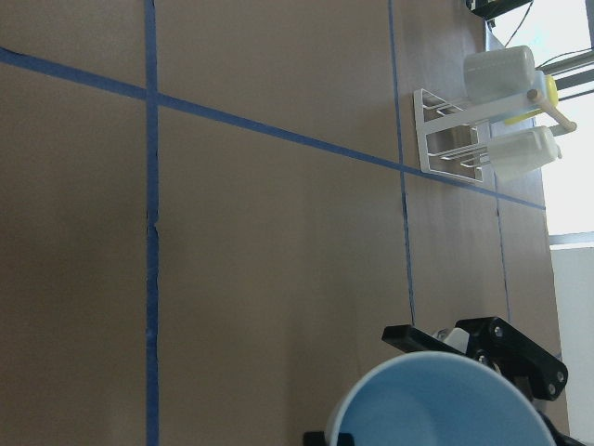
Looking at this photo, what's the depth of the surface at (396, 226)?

The estimated depth of the surface at (396, 226) from the camera is 60 cm.

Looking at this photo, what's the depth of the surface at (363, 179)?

The estimated depth of the surface at (363, 179) from the camera is 55 cm.

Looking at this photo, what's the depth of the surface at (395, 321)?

The estimated depth of the surface at (395, 321) from the camera is 57 cm.

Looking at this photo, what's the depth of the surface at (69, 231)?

The estimated depth of the surface at (69, 231) from the camera is 29 cm.

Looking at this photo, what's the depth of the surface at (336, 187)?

The estimated depth of the surface at (336, 187) from the camera is 51 cm.

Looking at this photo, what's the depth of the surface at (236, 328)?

The estimated depth of the surface at (236, 328) from the camera is 38 cm.

